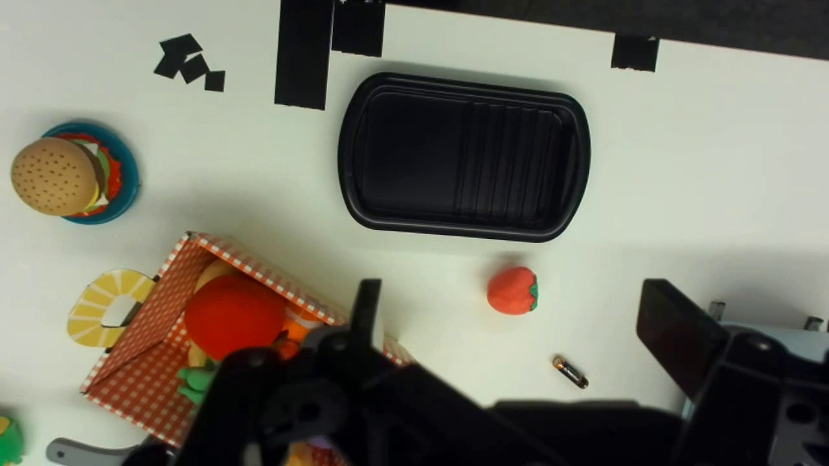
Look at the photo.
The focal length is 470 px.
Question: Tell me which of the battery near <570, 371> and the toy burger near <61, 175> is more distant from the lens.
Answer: The battery is further.

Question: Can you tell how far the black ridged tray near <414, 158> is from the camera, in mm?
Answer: Maybe 490 millimetres.

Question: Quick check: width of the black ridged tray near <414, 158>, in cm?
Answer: Probably around 15.3 centimetres.

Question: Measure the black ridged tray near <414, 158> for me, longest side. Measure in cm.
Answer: around 25.6 centimetres

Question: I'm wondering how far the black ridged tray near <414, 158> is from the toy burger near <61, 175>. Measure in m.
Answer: It comes to 0.321 metres.

